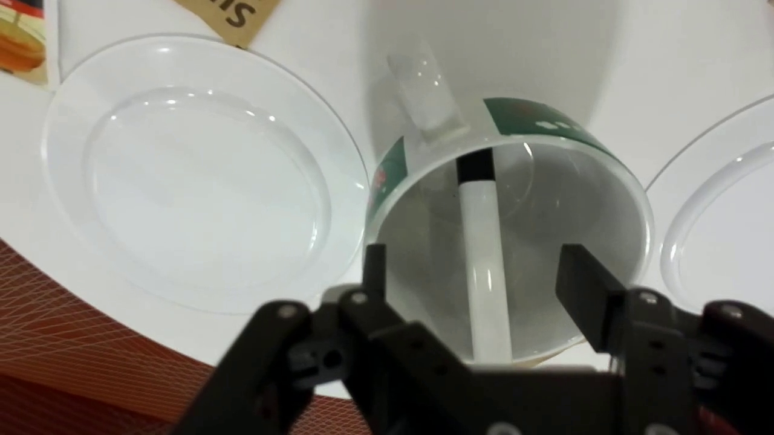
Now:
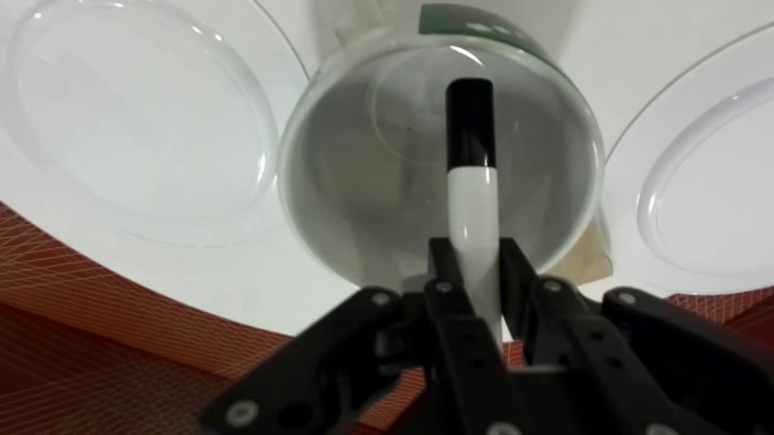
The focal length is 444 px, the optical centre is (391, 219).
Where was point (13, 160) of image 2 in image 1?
[72, 241]
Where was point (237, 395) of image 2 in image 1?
on the gripper
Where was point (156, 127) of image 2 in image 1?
[216, 206]
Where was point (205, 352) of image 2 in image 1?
hidden
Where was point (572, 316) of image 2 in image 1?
on the gripper
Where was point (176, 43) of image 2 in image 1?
[243, 132]
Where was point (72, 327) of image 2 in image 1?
[75, 395]
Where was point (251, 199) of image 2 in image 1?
[301, 267]
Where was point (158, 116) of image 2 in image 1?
[219, 196]
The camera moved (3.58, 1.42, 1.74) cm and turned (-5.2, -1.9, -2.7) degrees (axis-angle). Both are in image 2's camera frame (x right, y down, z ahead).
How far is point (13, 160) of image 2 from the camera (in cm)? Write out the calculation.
Same point in image 1: (72, 241)
Lens distortion: small
Without the rotation = (72, 241) rotated by (5.2, 1.9, 2.7) degrees = (94, 186)
Parallax in x = 94 − 13 = 81 px
Pixels from centre = 94 − 391 = -297 px
Depth = (focal length × move right − pixels from centre × move ahead) / parallax = (444 × 3.58 − (-297) × 1.74) / 81 = (1589.52 − (-516.78)) / 81 = 2106.3 / 81 = 26.0 cm
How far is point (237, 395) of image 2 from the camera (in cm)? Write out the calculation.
Same point in image 1: it moves with the camera, so can't triangulate
Estimated depth ≈ 8.6 cm
